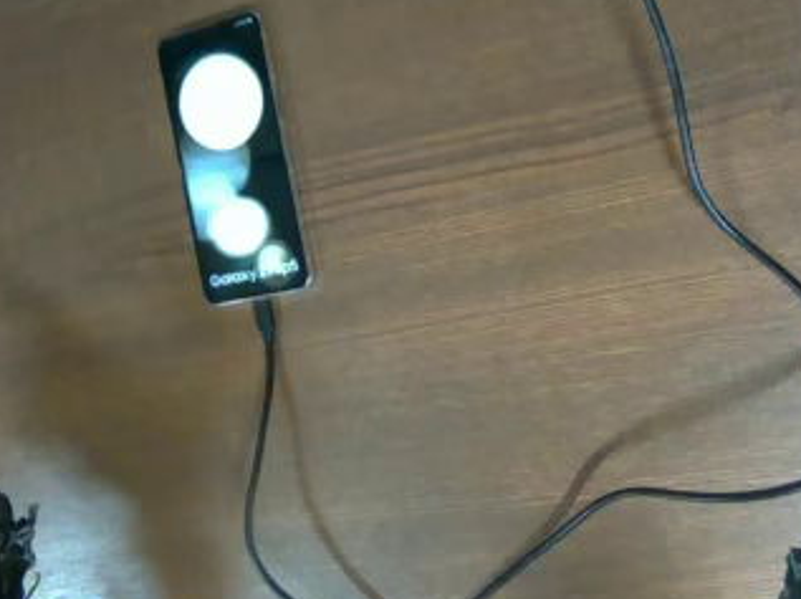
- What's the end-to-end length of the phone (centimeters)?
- 16.7 centimeters, roughly.
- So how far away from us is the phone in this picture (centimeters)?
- Maybe 49.1 centimeters.
